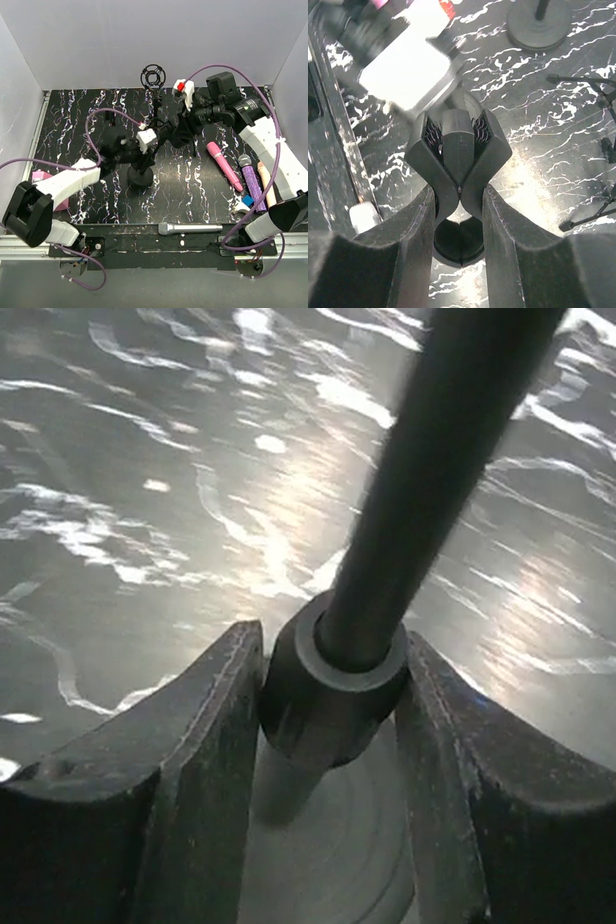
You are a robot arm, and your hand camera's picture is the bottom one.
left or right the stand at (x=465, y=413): right
